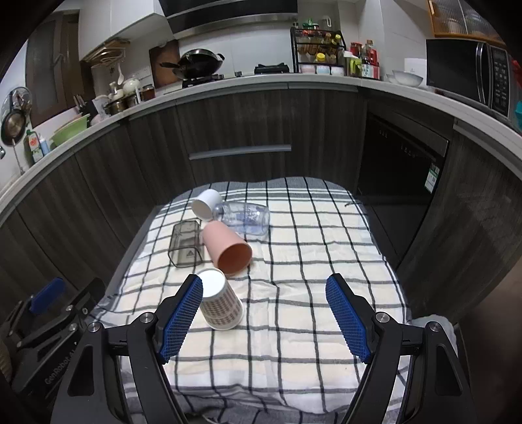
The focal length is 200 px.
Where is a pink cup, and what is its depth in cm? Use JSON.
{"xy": [229, 243], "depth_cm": 34.8}
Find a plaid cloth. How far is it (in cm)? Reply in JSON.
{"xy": [285, 365], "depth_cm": 24.3}
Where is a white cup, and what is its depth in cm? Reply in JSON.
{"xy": [222, 308], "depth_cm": 26.7}
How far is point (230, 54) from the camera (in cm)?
108.3
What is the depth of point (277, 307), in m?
0.323
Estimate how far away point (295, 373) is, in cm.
23.1
